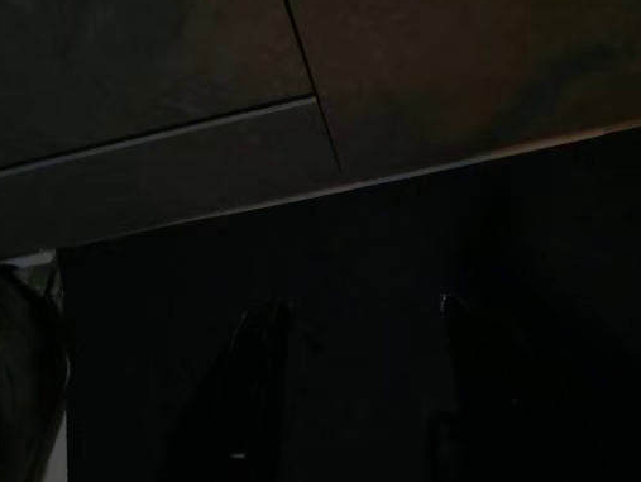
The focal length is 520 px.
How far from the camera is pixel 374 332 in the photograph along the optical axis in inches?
30.25

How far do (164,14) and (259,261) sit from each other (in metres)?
0.527

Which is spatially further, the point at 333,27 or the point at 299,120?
the point at 299,120

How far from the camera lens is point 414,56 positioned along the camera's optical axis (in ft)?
1.285

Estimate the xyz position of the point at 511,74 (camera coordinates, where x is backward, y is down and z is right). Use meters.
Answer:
(-0.448, -0.149, 0.171)

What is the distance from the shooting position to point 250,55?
356 mm

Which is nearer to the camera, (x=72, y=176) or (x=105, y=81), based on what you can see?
(x=105, y=81)

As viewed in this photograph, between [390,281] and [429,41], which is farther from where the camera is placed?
[390,281]

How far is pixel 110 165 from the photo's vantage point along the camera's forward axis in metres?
0.494

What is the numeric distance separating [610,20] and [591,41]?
0.087 ft

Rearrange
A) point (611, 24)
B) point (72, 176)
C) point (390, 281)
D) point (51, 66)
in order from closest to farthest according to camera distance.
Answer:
point (51, 66) → point (611, 24) → point (72, 176) → point (390, 281)

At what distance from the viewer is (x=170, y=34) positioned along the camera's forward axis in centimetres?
32.1

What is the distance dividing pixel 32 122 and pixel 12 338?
0.472 meters

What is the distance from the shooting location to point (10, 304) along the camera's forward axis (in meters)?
0.766

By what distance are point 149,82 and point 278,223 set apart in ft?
1.457

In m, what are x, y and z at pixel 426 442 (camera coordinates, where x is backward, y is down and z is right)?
(-0.737, 0.284, 0.151)

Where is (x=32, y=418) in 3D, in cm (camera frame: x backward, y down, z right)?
(-75.3, 25.2, -41.1)

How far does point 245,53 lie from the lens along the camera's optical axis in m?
0.353

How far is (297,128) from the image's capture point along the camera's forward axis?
0.482 meters

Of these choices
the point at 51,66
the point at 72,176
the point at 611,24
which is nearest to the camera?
the point at 51,66

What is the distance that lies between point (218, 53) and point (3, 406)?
0.621 meters

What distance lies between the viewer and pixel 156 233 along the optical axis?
0.828 meters

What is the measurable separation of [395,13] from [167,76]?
16.6 cm
